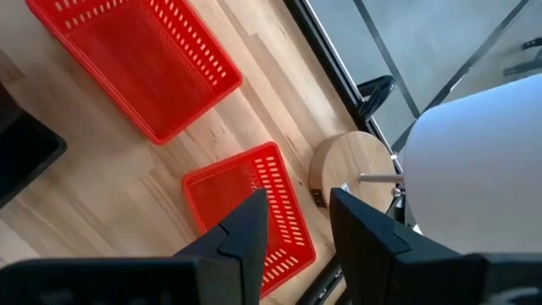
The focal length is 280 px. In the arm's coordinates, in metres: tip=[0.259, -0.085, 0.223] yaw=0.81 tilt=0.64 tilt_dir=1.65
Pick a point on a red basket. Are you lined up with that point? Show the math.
Red basket: pixel (141, 42)
Spot straight below the gripper: (193, 188)
Gap right in the picture ~ -0.063 m
Gap up in the picture ~ 0.162 m
Picture right, in the arm's axes = (cos(yaw), sin(yaw)) = (cos(0.81), sin(0.81)) = (0.689, 0.724)
Picture up, in the arm's axes = (-sin(yaw), cos(yaw)) = (-0.724, 0.689)
Move = gap right * picture right + gap up * picture up = -0.063 * (0.689, 0.724) + 0.162 * (-0.724, 0.689) = (-0.161, 0.066) m
New position = tip + move = (0.259, -0.085) + (-0.161, 0.066) = (0.098, -0.019) m
Distance to move = sqrt((-0.161)**2 + 0.066**2) = 0.174 m
Lined up (within 0.02 m)? 0.174 >= 0.02, so no
